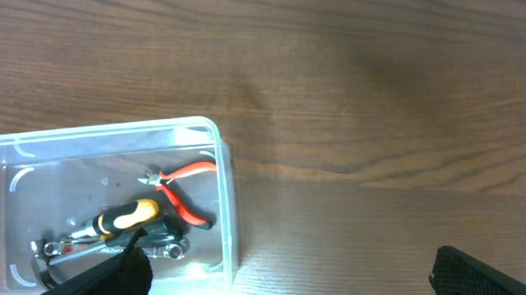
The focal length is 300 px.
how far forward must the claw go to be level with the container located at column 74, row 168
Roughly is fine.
26 centimeters.
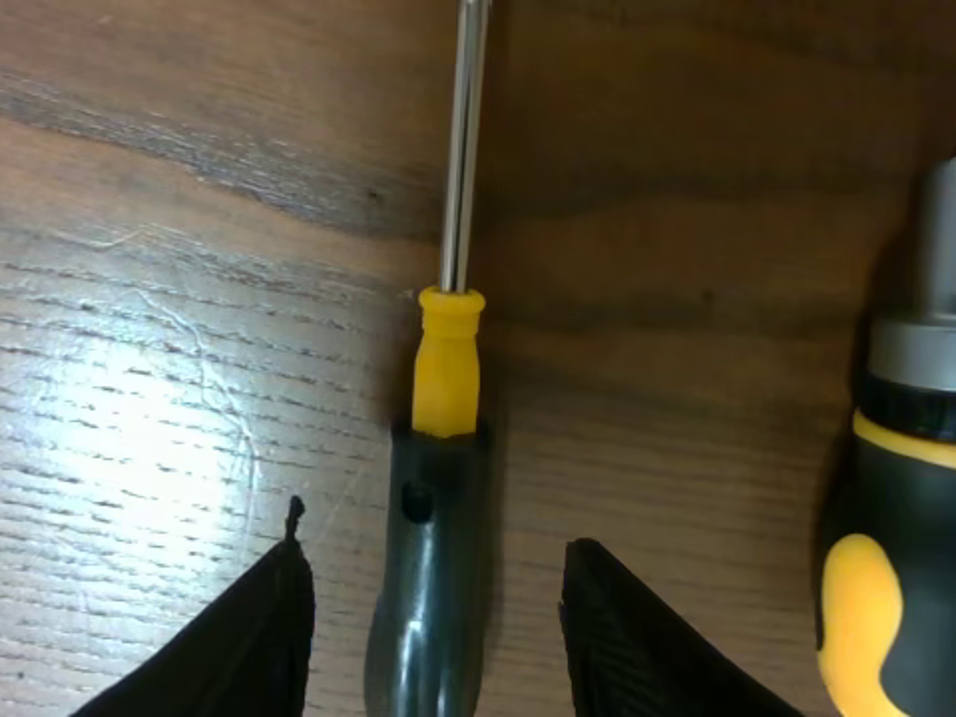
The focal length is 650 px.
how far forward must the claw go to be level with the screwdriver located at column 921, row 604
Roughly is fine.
1 centimeter.
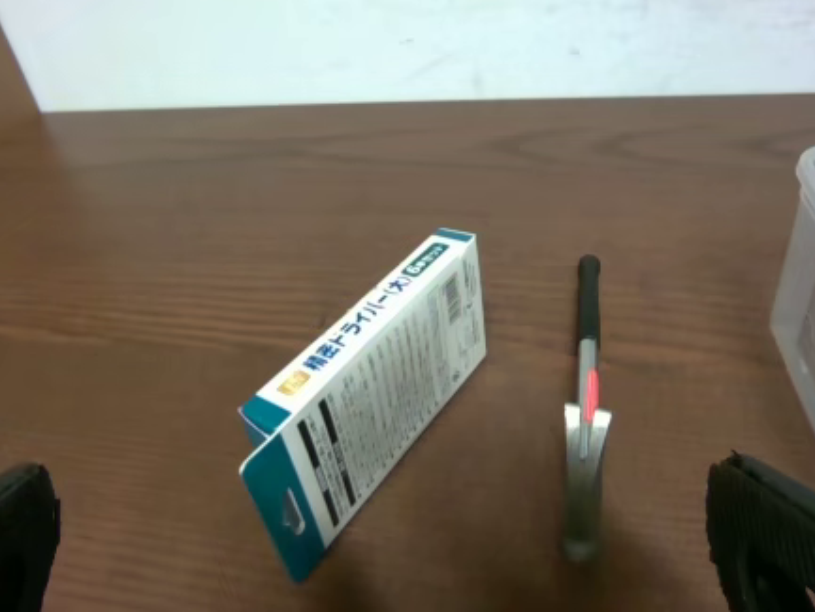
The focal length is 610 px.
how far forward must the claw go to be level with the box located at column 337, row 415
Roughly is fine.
11 centimeters.
